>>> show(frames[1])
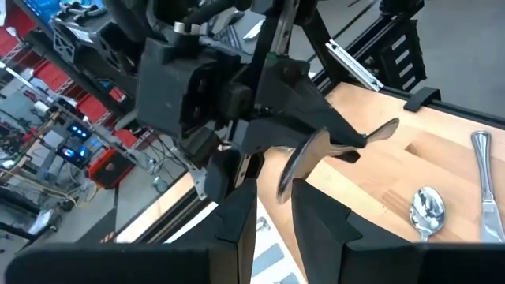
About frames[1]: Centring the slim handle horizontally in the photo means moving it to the left.
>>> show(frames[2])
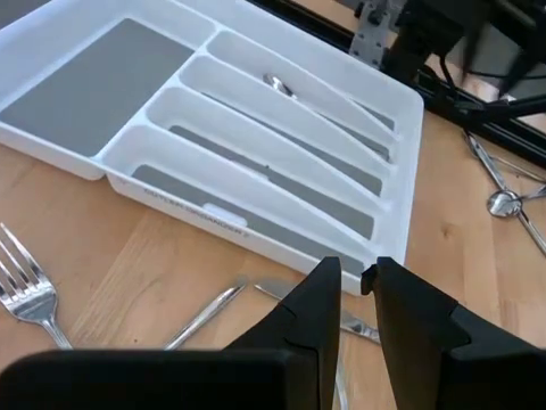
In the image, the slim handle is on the left.
